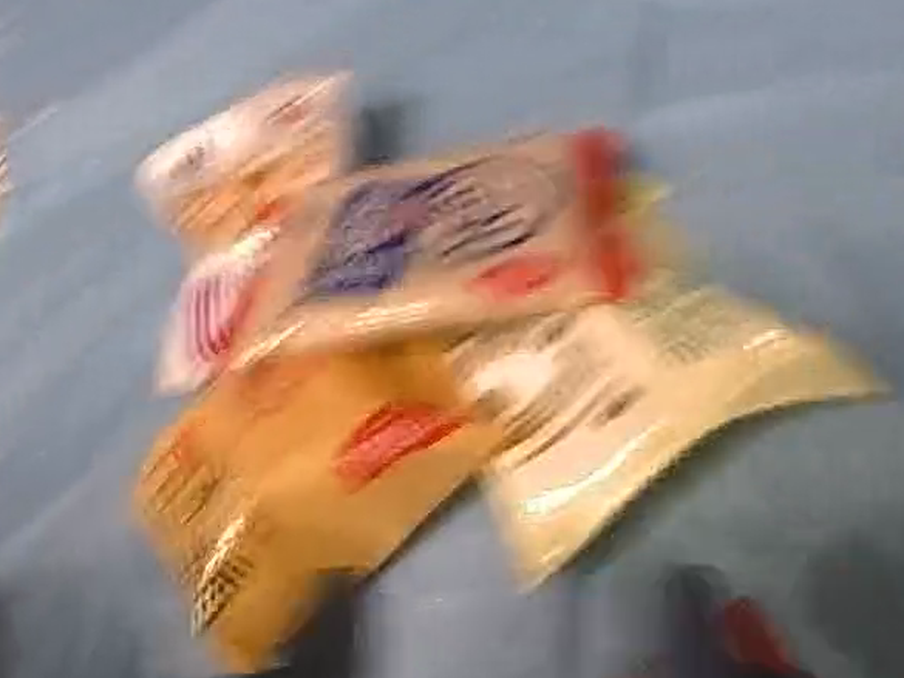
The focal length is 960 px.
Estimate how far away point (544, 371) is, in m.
0.202
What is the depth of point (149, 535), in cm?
23.9
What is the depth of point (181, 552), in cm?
20.0
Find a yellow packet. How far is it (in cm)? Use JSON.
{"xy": [299, 471], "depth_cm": 19.2}
